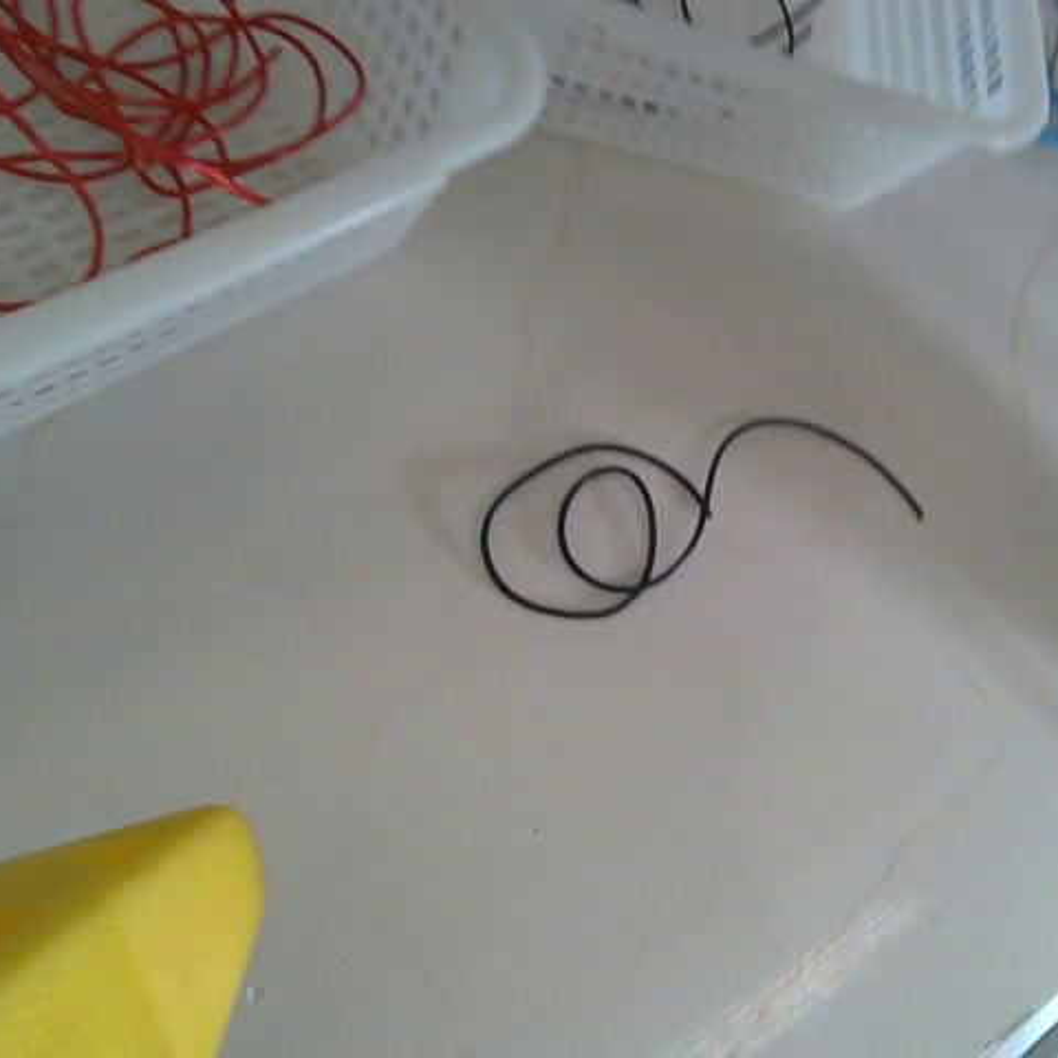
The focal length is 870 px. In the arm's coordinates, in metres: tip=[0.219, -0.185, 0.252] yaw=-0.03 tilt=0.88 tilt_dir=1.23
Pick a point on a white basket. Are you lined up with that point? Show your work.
White basket: pixel (455, 67)
Where the gripper would land, going straight down: (438, 869)
Offset right in the picture ~ -0.025 m
Offset up in the picture ~ 0.268 m
Picture right, in the arm's axes = (cos(yaw), sin(yaw)) = (cos(-0.03), sin(-0.03)) = (1.000, -0.030)
Picture up, in the arm's axes = (-sin(yaw), cos(yaw)) = (0.030, 1.000)
Move = offset right * picture right + offset up * picture up = -0.025 * (1.000, -0.030) + 0.268 * (0.030, 1.000) = (-0.017, 0.269) m
New position = tip + move = (0.219, -0.185) + (-0.017, 0.269) = (0.202, 0.084) m
Length of the move = sqrt((-0.017)**2 + 0.269**2) = 0.270 m
Lined up (within 0.02 m)? 0.270 >= 0.02, so no
